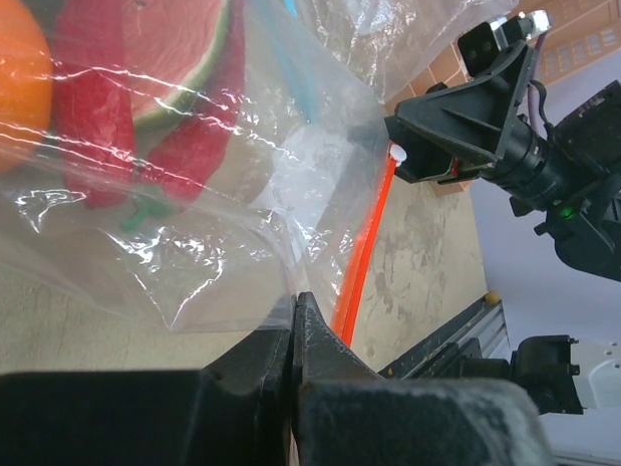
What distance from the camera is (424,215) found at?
55.3cm

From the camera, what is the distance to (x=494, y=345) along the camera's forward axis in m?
0.701

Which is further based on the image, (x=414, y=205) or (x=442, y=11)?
(x=414, y=205)

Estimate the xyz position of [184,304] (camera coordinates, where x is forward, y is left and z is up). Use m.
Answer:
(0.214, 0.069, -0.039)

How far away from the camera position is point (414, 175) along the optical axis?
0.356m

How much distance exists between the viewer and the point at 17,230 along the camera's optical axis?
0.167 m

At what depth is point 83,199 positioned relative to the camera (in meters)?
0.176

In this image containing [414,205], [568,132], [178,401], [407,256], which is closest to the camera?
[178,401]

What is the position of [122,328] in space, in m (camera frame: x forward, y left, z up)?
(0.208, 0.100, -0.051)

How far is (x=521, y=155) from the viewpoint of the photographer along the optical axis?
12.27 inches

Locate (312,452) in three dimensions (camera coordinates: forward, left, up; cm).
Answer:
(2.9, 0.0, -1.7)

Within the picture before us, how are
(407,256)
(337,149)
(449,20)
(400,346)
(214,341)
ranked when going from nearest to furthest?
(214,341) < (337,149) < (449,20) < (400,346) < (407,256)

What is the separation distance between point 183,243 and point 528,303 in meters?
0.735

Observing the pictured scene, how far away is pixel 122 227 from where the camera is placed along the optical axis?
0.191 meters

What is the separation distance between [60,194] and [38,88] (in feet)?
0.145

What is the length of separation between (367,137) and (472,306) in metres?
0.480

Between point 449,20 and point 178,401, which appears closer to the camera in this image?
point 178,401

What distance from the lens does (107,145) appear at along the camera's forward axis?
0.545ft

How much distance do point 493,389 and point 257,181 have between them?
219 millimetres

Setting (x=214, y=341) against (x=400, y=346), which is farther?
(x=400, y=346)

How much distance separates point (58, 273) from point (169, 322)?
5.9 centimetres

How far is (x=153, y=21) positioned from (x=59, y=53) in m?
0.047

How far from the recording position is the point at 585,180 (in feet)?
1.045
